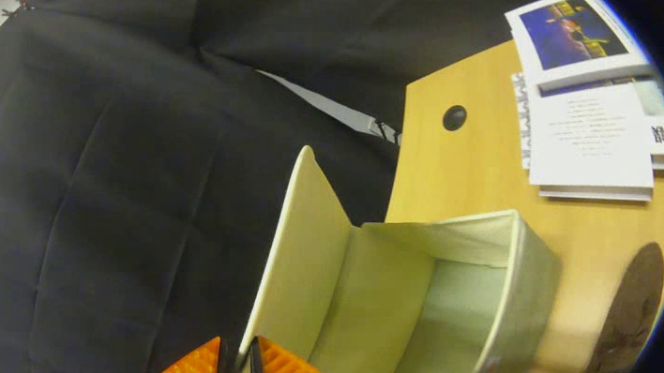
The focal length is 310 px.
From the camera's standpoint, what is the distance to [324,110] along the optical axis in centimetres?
100.4

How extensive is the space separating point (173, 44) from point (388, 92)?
2.165ft

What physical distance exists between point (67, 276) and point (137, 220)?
0.929ft

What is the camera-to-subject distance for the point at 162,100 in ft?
2.570

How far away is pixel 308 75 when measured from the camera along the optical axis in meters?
0.869

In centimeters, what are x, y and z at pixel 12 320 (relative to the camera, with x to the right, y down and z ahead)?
(-87.5, 43.5, 42.7)

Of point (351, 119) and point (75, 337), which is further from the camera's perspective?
point (351, 119)

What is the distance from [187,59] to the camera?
31.60 inches

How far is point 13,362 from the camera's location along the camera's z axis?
37.9 centimetres

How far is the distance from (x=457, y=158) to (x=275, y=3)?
533 mm

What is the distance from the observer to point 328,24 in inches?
24.68

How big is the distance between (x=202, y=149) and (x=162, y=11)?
501 mm

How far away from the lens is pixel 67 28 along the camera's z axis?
0.612 metres

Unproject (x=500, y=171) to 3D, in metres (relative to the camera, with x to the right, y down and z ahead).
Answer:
(0.265, -0.032, 0.426)

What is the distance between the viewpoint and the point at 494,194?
419mm

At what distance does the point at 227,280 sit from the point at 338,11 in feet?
2.759

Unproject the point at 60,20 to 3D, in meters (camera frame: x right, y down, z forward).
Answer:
(-0.830, -0.721, 0.590)

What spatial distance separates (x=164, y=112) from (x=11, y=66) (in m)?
0.651

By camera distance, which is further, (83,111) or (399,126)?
(399,126)

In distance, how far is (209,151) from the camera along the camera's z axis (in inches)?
32.67

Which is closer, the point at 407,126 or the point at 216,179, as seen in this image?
the point at 407,126
